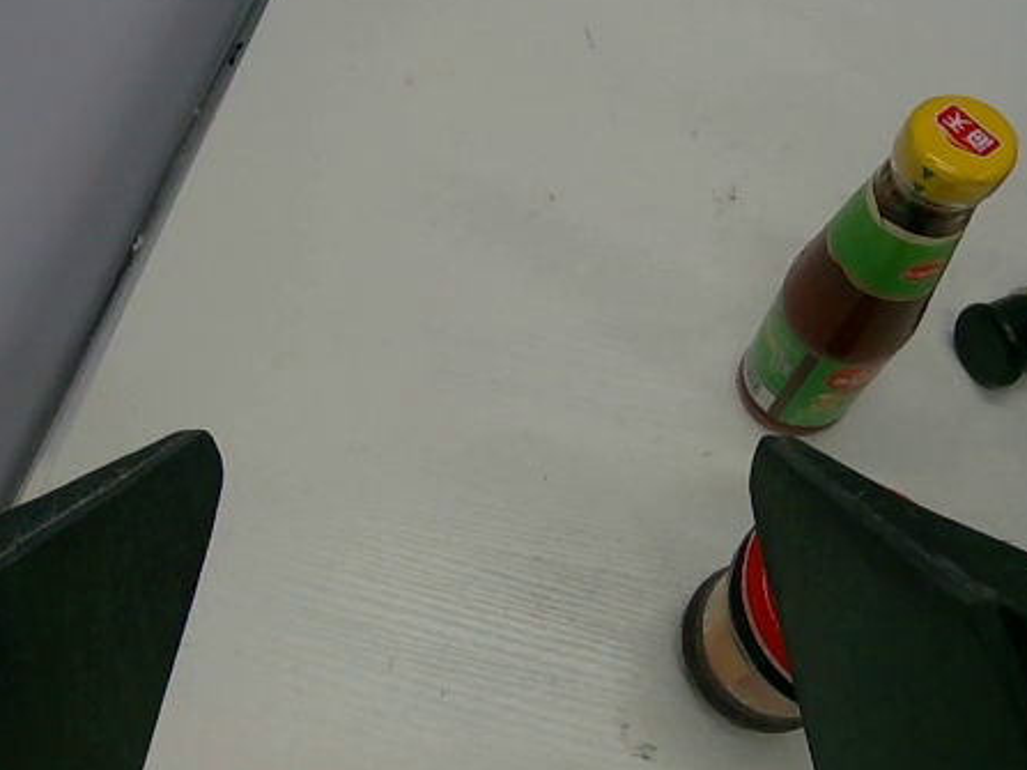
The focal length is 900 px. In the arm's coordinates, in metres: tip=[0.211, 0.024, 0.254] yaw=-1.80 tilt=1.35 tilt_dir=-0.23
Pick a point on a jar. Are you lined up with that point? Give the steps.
Jar: pixel (731, 628)
Where the gripper would land if it went straight down: (504, 659)
Offset right in the image ≈ 0.071 m
Offset up in the image ≈ -0.005 m, ignoring height (the point only appears above the landing spot because of the viewpoint)
Image right, in the arm's axes = (cos(yaw), sin(yaw)) = (cos(-1.80), sin(-1.80)) = (-0.227, -0.974)
Image up, in the arm's axes = (-sin(yaw), cos(yaw)) = (0.974, -0.227)
Move = offset right * image right + offset up * image up = 0.071 * (-0.227, -0.974) + (-0.005) * (0.974, -0.227) = (-0.021, -0.068) m
Goal = tip + move = (0.211, 0.024) + (-0.021, -0.068) = (0.190, -0.044) m
Distance to move = sqrt((-0.021)^2 + (-0.068)^2) = 0.071 m
Lined up (within 0.02 m)? 0.071 >= 0.02, so no
